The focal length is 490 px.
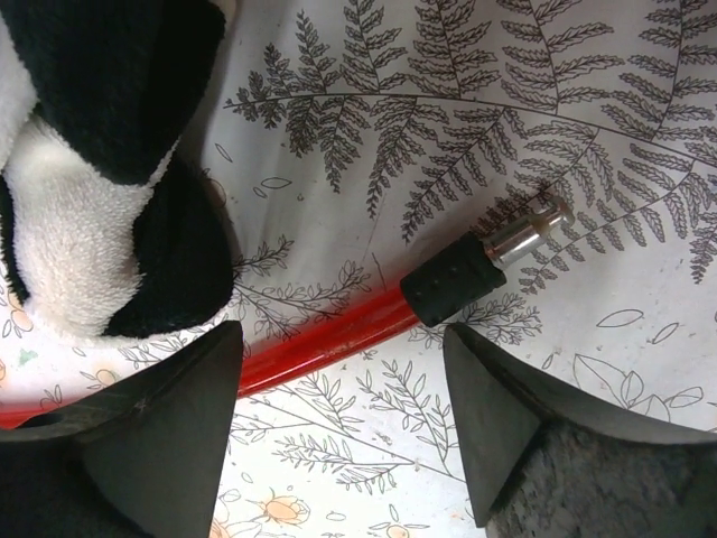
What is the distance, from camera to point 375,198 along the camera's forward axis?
0.466ft

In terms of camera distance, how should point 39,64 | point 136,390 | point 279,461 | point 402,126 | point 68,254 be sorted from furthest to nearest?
1. point 279,461
2. point 402,126
3. point 68,254
4. point 136,390
5. point 39,64

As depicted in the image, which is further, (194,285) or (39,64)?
(194,285)

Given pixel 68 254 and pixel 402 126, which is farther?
pixel 402 126

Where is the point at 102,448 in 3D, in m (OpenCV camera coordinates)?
(-0.035, 0.024, 0.064)

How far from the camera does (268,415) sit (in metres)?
0.18

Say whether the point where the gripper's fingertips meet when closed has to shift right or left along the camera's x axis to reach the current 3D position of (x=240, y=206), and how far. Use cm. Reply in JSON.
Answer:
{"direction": "left", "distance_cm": 3.2}

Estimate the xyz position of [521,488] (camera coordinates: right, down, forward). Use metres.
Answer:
(0.029, 0.039, 0.085)

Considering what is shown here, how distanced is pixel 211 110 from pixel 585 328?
5.05 inches

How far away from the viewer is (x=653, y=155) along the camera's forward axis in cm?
12.5

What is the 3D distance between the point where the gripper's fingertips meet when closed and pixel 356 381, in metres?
0.03

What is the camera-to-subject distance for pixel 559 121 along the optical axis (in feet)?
0.41

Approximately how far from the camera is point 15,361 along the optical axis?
19.3 cm

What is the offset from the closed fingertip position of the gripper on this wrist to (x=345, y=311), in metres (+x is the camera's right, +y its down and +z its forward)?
(0.001, -0.006, 0.009)

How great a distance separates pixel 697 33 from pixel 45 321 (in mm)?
170

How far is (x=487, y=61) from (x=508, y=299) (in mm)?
67

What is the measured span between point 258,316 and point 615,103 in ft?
0.40

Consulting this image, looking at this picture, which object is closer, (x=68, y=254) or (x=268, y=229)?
(x=68, y=254)

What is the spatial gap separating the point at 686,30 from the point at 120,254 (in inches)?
5.67

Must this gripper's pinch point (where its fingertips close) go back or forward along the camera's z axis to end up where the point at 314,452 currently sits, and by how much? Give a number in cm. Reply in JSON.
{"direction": "forward", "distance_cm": 3.5}

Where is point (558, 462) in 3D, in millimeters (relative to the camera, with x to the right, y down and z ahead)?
(29, 28, 70)

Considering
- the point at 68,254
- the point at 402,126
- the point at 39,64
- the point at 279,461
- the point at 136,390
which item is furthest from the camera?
the point at 279,461

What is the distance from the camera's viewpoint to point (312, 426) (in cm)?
17.9

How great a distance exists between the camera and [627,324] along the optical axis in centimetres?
14.4

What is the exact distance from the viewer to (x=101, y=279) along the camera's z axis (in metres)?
0.12

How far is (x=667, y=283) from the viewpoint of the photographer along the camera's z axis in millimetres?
137

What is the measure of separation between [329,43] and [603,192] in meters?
0.08
